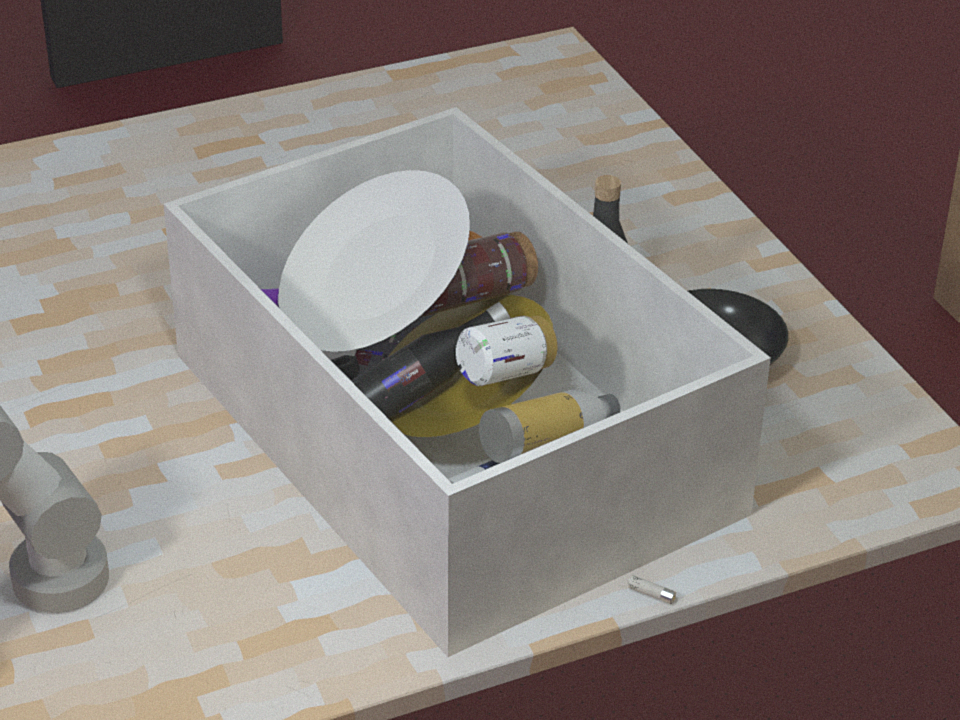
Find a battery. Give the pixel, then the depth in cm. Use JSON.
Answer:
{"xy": [652, 589], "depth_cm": 221.3}

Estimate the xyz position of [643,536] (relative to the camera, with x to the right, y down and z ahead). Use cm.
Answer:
(17.4, 18.7, 223.1)

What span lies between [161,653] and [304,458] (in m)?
0.279

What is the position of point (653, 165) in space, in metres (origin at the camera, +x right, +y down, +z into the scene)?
(0.239, -0.268, 2.893)

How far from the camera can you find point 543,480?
6.837 ft

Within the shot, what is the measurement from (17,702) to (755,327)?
3.301 ft

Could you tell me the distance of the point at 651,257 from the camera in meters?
2.718

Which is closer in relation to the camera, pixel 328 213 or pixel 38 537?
pixel 38 537

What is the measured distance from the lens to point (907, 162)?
4091 mm

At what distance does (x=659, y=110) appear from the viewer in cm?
423.5

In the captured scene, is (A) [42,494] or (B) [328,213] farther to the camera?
(B) [328,213]

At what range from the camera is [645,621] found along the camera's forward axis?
86.46 inches

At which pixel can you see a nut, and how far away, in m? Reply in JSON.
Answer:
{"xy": [347, 365], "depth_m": 2.459}

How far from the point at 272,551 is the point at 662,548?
42.1 centimetres

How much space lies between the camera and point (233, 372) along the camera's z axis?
2398 millimetres

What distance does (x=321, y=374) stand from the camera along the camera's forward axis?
2179 millimetres

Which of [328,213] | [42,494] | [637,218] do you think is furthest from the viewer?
[637,218]

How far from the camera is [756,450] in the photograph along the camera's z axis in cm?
226.5

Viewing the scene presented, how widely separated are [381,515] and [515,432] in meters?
0.173
